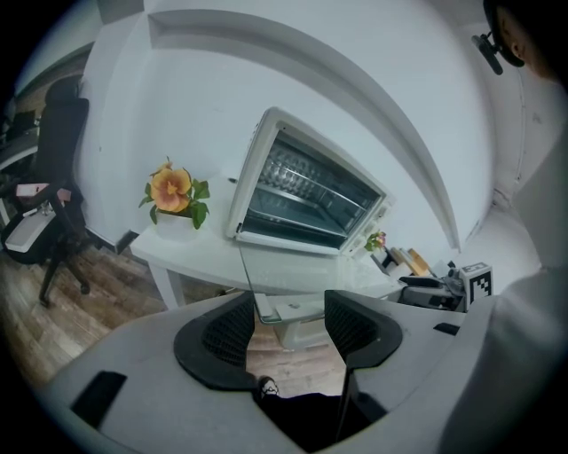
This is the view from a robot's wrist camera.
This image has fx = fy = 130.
- What's the depth of point (173,264) in this frame (cm)? Just the number.
= 18.3
- Tell me the distance from the viewpoint to point (406,207). Give it in cm. Just the number.
= 94.8
- Let me check the distance from point (173,264) to point (406,207). Give it in cm. Just the number.
= 148.4
- Tell me: point (265,174) or point (246,238), which is nearer the camera?
= point (246,238)
- Depth comparison between point (257,191) and point (265,112): which is farther?
= point (257,191)
- how far away is point (174,183) from the camera in this shot
Give it in cm. Just the number.
= 15.0
- Any idea how far point (174,183) is from point (265,112) (cm)? Just the number.
= 16.5
- Give an estimate of the distance between point (246,238) and point (265,174). Give it in cm. Just the number.
= 27.0
